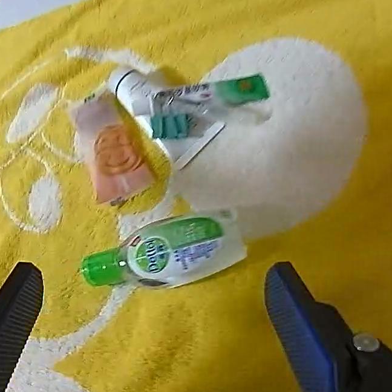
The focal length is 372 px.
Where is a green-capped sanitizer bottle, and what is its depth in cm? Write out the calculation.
Pixel: (179, 248)
Opposite edges: (151, 223), (171, 287)
Span in the image = √((171 − 151)² + (287 − 223)²) = 67 px
Actual span ≈ 4.0 cm
Distance from the camera = focal length × actual span / span in the image = 372 × 4.0 / 67 = 22.2 cm
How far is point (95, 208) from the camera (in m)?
0.28
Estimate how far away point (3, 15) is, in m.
0.55
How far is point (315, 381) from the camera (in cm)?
7.1
